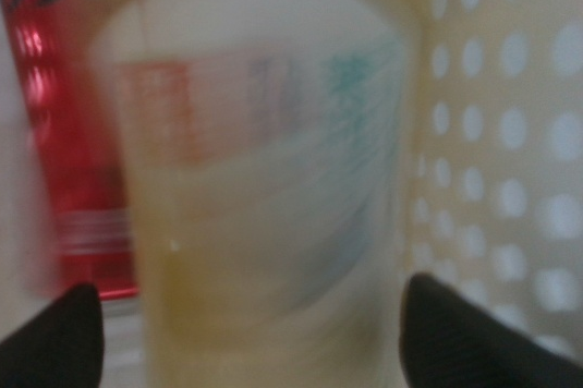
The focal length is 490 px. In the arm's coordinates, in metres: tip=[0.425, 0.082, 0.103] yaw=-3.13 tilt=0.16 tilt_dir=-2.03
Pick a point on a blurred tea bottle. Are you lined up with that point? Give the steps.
Blurred tea bottle: at (262, 203)
Spot straight below the gripper: (229, 225)
Gap right in the image ≈ 0.013 m
Gap up in the image ≈ 0.009 m
Image right, in the arm's axes = (cos(yaw), sin(yaw)) = (cos(-3.13), sin(-3.13)) = (-1.000, -0.012)
Image up, in the arm's axes = (-sin(yaw), cos(yaw)) = (0.012, -1.000)
Move = gap right × image right + gap up × image up = 0.013 × (-1.000, -0.012) + 0.009 × (0.012, -1.000) = (-0.013, -0.009) m
New position = tip + move = (0.425, 0.082) + (-0.013, -0.009) = (0.412, 0.073) m
Distance to move = √((-0.013)² + (-0.009)²) = 0.016 m
Lined up (within 0.02 m)? 0.016 < 0.02, so yes
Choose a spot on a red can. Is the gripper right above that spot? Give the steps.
Red can: at (65, 158)
Spot straight below the gripper: (229, 225)
Gap right in the image ≈ -0.063 m
Gap up in the image ≈ 0.030 m
Image right, in the arm's axes = (cos(yaw), sin(yaw)) = (cos(-3.13), sin(-3.13)) = (-1.000, -0.012)
Image up, in the arm's axes = (-sin(yaw), cos(yaw)) = (0.012, -1.000)
Move = gap right × image right + gap up × image up = -0.063 × (-1.000, -0.012) + 0.030 × (0.012, -1.000) = (0.063, -0.029) m
New position = tip + move = (0.425, 0.082) + (0.063, -0.029) = (0.488, 0.053) m
Distance to move = √(0.063² + (-0.029)²) = 0.069 m
Lined up (within 0.02 m)? 0.069 ≥ 0.02, so no
